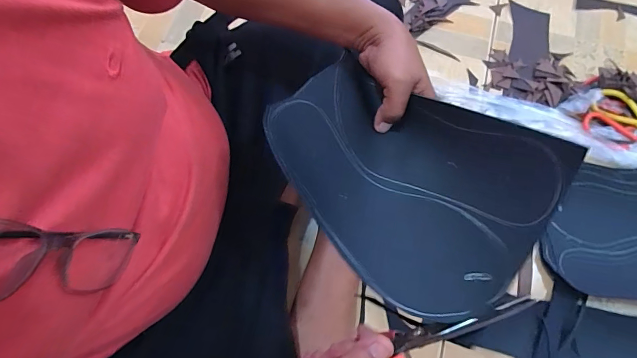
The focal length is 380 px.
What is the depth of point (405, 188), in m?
0.279
